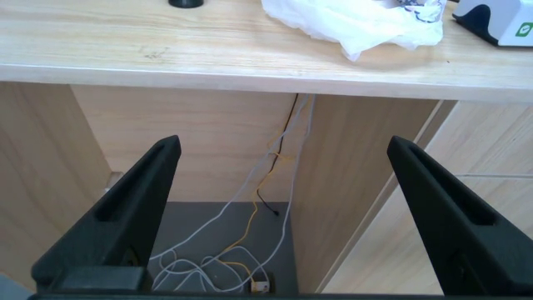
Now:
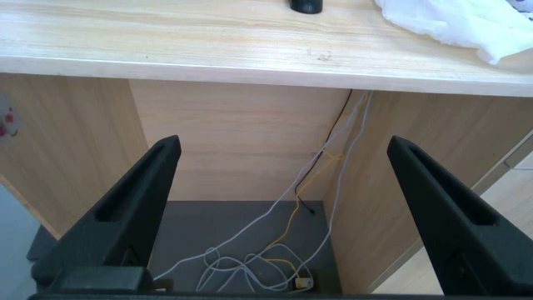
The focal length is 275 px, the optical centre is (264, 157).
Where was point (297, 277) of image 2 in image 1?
[252, 280]
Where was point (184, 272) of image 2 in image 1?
hidden
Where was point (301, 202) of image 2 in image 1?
[262, 203]
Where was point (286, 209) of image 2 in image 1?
[245, 210]
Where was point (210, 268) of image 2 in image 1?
[164, 271]
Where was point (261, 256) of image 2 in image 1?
[218, 258]
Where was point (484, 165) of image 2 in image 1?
[390, 168]
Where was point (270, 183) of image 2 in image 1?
[231, 185]
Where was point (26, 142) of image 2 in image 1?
out of view
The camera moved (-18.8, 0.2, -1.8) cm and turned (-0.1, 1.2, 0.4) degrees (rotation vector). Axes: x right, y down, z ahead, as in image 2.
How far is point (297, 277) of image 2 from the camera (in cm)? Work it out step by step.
Same point in image 1: (252, 280)
Lens distortion: small
Corrected for the turn = (252, 280) rotated by (0.1, -1.2, -0.4) degrees = (247, 280)
Disparity in x = 247 - 297 = -50 px
Pixels from centre = 247 - 264 = -17 px
Depth = (focal length × move right - pixels from centre × move ahead) / disparity = (275 × (-18.8) - (-17) × (-1.8)) / (-50) = (-5170 - 30.6) / (-50) = -5200.6 / (-50) = 104.0 cm
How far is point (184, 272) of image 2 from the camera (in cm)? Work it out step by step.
Same point in image 1: hidden, so can't triangulate
Estimated depth ≈ 103.6 cm
